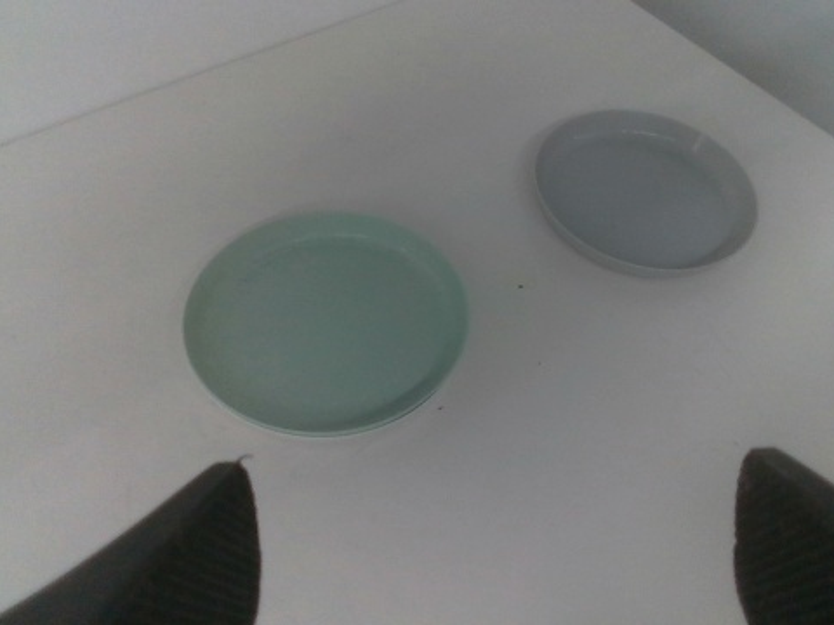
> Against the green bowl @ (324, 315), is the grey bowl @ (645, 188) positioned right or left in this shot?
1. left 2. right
2. right
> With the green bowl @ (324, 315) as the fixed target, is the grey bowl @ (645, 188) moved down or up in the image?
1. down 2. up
1. down
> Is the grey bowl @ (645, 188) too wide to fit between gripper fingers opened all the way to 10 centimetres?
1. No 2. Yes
2. Yes
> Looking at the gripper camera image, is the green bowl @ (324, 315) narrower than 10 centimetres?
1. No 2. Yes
1. No
